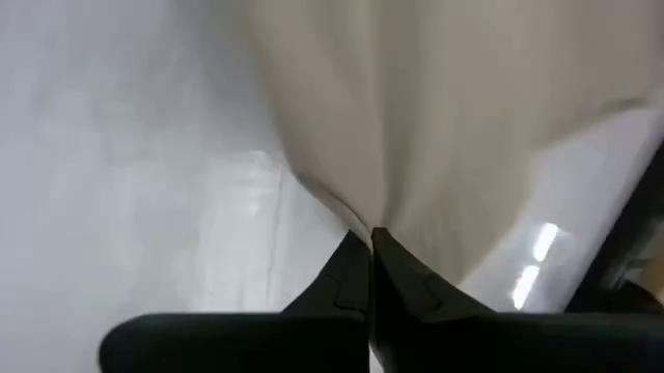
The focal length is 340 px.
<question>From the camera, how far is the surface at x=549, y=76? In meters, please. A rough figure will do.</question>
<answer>0.20 meters.</answer>
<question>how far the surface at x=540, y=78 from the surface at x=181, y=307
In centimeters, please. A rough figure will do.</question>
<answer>24 centimeters.</answer>
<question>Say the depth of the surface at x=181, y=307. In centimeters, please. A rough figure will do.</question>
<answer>17 centimeters.</answer>
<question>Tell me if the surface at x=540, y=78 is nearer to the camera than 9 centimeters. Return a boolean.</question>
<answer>False</answer>
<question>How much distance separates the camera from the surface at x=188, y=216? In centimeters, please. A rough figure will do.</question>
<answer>15 centimeters.</answer>
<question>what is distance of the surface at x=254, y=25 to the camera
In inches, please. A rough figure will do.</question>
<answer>5 inches.</answer>
